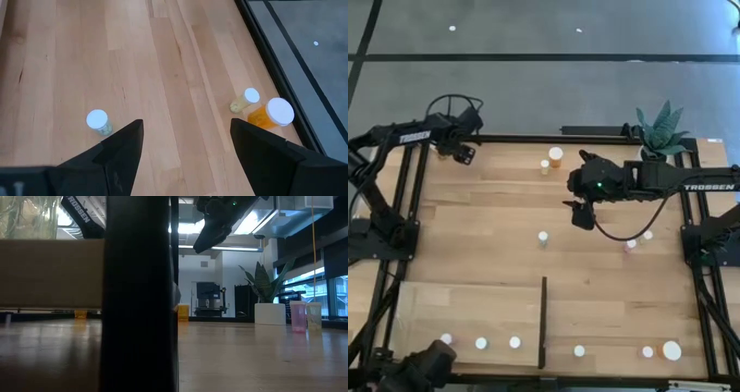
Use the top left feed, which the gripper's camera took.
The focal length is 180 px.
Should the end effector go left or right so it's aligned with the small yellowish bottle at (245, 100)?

right

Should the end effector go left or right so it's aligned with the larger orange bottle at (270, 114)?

right

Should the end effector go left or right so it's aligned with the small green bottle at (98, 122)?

left

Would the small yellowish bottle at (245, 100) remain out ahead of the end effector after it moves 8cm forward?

yes

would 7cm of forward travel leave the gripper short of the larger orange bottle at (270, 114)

yes

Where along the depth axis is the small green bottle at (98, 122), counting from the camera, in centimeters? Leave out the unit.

23.1

